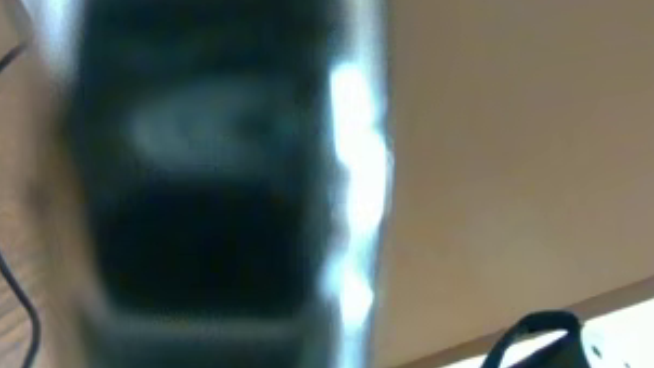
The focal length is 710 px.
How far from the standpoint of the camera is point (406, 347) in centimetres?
100.0

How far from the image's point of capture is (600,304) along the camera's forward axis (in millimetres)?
955

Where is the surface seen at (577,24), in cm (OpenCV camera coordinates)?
(29.7, -18.8, 89.6)

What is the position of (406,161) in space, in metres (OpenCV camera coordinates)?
(0.101, -0.028, 0.943)

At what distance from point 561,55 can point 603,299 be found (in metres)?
0.323

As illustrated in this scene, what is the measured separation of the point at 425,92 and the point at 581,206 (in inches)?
9.81

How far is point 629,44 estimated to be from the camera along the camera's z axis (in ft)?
2.936

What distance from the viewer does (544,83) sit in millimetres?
910

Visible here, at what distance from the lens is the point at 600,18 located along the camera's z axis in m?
0.892

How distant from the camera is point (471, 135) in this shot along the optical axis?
92.9 cm

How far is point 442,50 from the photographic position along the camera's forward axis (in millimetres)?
910

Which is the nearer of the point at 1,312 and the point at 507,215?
the point at 1,312

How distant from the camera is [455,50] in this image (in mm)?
910

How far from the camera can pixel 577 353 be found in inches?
10.18

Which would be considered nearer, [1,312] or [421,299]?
[1,312]

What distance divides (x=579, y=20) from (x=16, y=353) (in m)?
0.762

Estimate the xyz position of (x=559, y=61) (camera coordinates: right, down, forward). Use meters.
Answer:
(0.281, -0.147, 0.905)

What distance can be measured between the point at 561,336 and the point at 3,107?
39.0 centimetres

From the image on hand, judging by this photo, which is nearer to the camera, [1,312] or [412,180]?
[1,312]

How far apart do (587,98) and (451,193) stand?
19.9 centimetres
